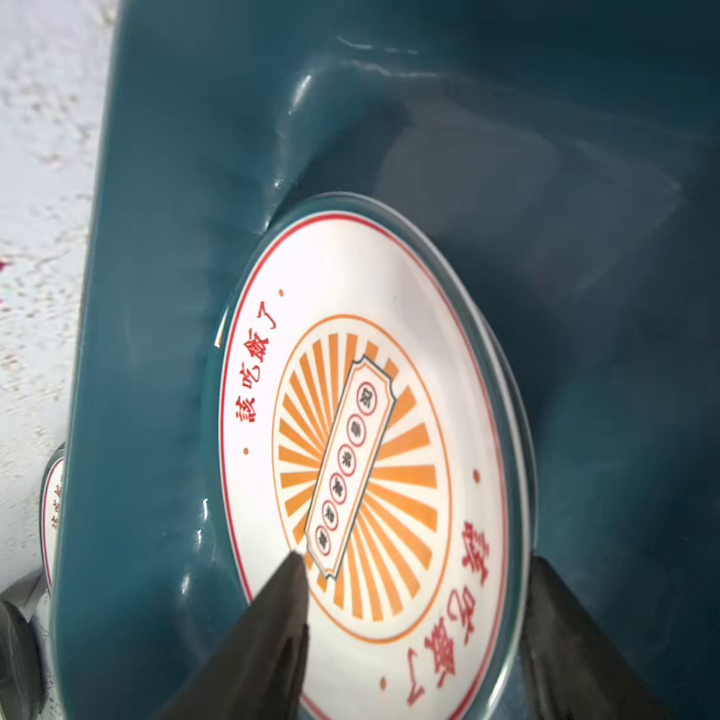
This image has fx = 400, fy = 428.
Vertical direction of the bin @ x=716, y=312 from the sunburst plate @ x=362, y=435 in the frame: up
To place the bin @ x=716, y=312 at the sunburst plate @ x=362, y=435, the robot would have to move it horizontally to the left in the image.
